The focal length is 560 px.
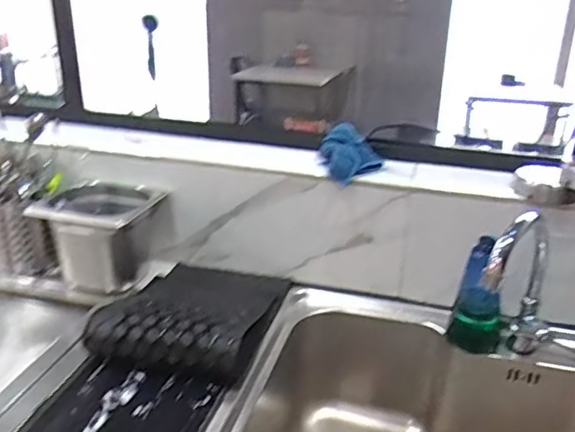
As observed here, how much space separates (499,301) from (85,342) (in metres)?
0.605

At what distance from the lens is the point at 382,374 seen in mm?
974

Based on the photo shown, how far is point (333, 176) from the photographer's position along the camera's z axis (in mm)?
906

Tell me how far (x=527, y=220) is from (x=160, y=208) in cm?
61.5

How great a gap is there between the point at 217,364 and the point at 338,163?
37.1 cm

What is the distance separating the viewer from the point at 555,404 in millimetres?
890

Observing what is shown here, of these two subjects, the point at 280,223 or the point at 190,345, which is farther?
the point at 280,223

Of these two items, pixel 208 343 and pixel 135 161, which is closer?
pixel 208 343

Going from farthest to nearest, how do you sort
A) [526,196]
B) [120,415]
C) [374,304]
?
1. [374,304]
2. [526,196]
3. [120,415]

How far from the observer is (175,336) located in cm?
76.0

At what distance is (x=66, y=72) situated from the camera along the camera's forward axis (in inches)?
46.91

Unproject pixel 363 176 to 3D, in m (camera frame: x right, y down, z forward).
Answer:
(0.125, -0.064, 0.916)

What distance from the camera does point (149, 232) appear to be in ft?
3.392

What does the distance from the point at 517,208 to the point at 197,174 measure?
1.756ft

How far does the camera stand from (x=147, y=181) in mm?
1000

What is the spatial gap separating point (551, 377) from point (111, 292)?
725 mm

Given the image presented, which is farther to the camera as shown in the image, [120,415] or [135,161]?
[135,161]

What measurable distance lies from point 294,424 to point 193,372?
319 mm

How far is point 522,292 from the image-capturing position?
82.9 cm

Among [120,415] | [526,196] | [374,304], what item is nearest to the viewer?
[120,415]

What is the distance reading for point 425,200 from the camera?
2.921 ft

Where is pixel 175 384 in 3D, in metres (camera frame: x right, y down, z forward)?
(-0.147, 0.222, 0.756)

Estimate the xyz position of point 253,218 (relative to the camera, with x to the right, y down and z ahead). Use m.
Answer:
(-0.057, 0.004, 0.975)
